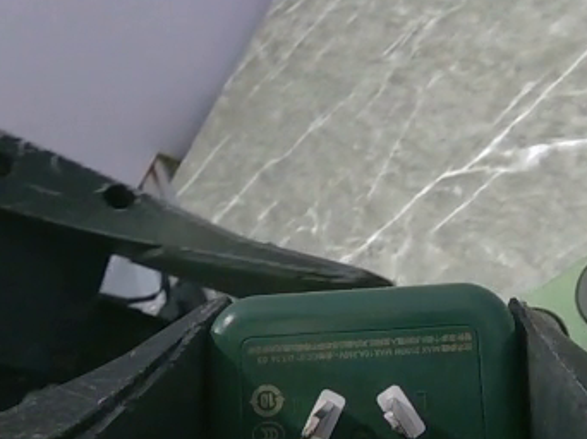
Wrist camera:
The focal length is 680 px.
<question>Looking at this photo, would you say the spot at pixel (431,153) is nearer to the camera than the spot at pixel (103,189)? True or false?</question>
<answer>false</answer>
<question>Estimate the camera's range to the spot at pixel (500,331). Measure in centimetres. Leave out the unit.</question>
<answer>11.7</answer>
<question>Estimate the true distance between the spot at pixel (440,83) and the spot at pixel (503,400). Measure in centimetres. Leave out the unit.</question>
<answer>35.8</answer>
